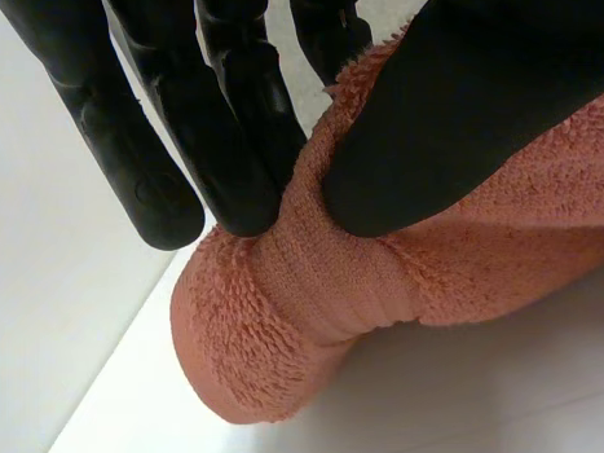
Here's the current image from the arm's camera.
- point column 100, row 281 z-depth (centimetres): 42
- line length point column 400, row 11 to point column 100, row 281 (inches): 18
